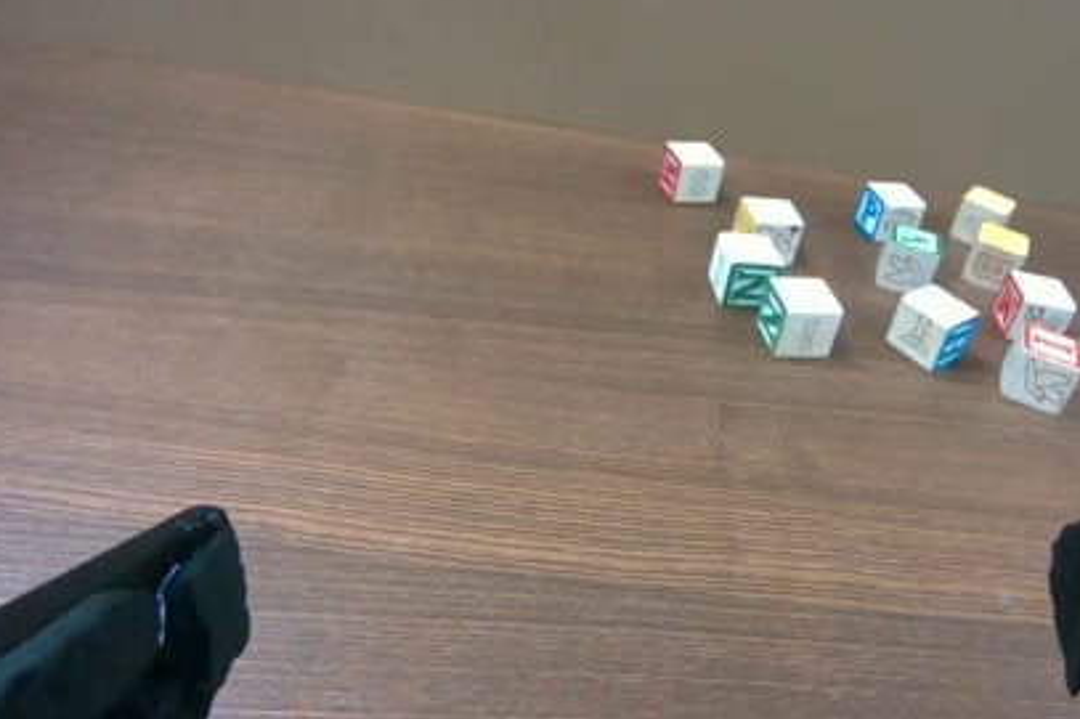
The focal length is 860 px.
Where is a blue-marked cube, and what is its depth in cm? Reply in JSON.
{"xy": [890, 205], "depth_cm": 54.5}
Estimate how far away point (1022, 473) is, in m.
0.387
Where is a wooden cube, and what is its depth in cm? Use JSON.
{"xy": [802, 314], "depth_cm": 41.7}
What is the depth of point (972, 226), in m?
0.577
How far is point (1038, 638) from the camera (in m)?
0.310
